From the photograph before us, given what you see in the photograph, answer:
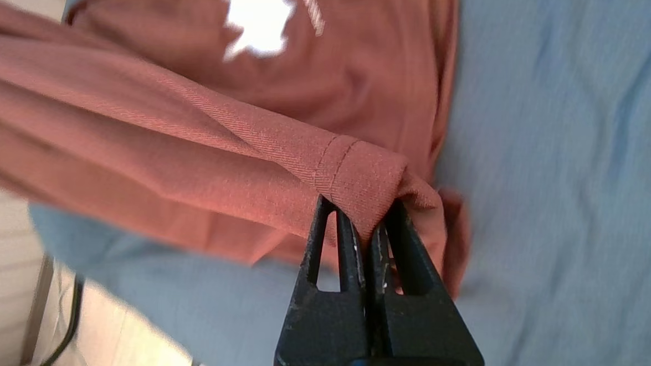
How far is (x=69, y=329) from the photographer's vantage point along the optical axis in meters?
1.227

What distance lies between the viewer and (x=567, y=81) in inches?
7.93

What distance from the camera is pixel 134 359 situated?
1129 mm

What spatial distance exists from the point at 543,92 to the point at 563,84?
0.011m

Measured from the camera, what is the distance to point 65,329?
1.251 meters

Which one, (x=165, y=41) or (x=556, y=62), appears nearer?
(x=556, y=62)

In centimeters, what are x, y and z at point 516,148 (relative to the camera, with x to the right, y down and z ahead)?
(11.4, -2.0, 21.1)

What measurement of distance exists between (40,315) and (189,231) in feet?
4.828

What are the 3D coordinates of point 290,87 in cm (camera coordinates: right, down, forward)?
(-2.4, -6.3, 23.6)

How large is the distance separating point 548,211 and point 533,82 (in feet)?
0.250

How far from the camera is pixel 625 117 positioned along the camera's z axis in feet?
0.622

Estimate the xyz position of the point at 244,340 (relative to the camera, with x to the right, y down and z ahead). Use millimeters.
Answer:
(-66, 128, 287)

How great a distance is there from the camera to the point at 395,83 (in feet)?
0.732

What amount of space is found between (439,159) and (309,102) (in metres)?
0.091

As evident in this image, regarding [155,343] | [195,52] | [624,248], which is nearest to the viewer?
[624,248]

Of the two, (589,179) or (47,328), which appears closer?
(589,179)

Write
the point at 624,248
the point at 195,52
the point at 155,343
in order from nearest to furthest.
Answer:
the point at 624,248, the point at 195,52, the point at 155,343

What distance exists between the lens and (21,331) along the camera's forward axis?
1.249m

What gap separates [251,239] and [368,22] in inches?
6.56

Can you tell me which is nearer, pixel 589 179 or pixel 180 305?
pixel 589 179

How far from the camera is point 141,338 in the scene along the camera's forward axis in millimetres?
1125

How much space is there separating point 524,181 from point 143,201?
0.859 ft

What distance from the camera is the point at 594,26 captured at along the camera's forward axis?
0.646 feet
